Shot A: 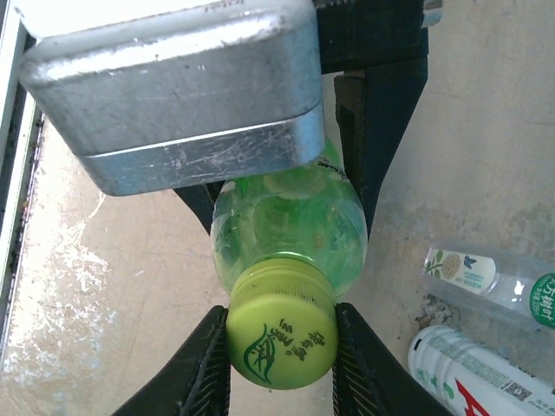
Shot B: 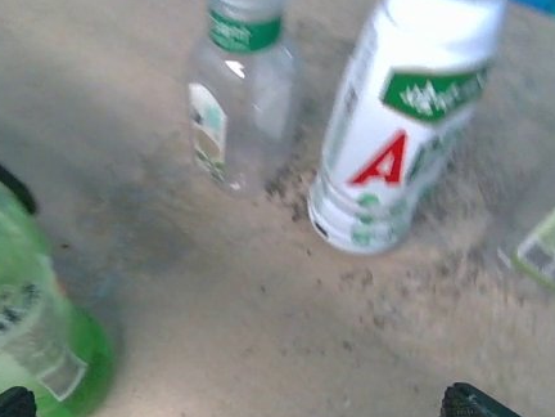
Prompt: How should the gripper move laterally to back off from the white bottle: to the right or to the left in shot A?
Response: Left

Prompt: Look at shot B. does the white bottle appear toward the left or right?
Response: Right

